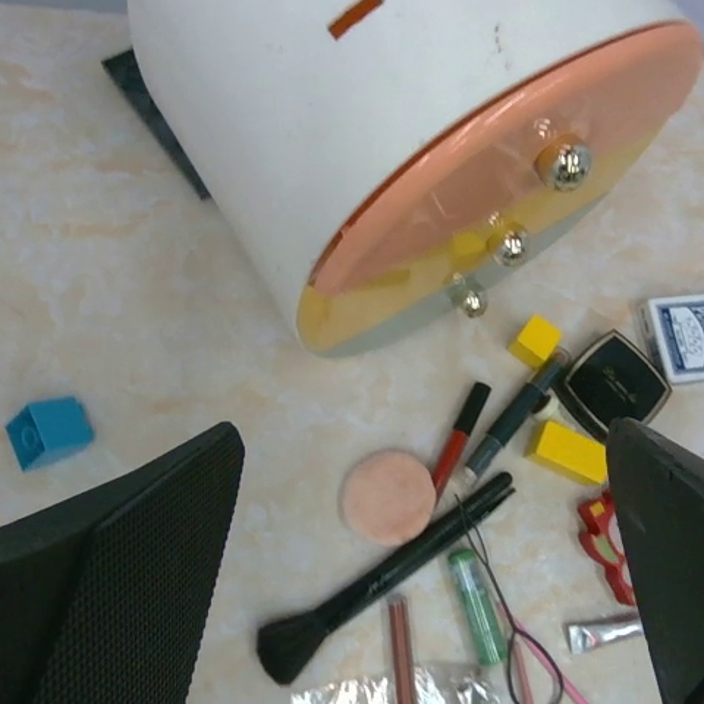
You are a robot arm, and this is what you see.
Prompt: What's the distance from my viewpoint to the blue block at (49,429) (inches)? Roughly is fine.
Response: About 14 inches.

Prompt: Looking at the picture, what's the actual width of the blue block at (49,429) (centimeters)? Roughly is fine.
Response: It measures about 4 centimeters.

